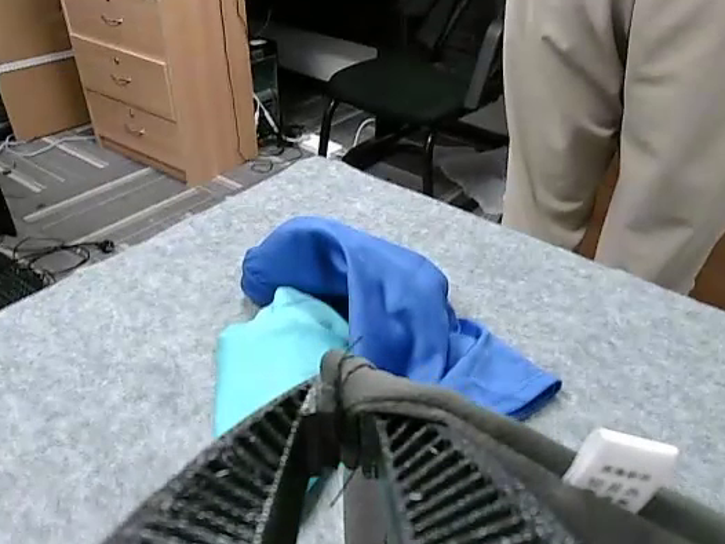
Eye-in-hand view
Of the spot at pixel x=258, y=457 and the cyan shirt near x=270, y=360, the one farther from the camera is the cyan shirt near x=270, y=360.
In the real scene, the spot at pixel x=110, y=324 and the cyan shirt near x=270, y=360 are separated by eight inches, point to point.
The spot at pixel x=574, y=174 lies at roughly thirty-two inches from the camera.
The camera's distance to the spot at pixel x=110, y=324 comes out to twenty-one inches.
From where the picture was taken, the spot at pixel x=587, y=192 is about thirty-three inches away.
Looking through the camera, the spot at pixel x=152, y=146 is about eighty-seven inches away.
Of the pair the spot at pixel x=415, y=448 and the spot at pixel x=59, y=254, the one farther out is the spot at pixel x=59, y=254.
A straight line from the spot at pixel x=152, y=146 to the spot at pixel x=574, y=174 would be sixty-nine inches long.
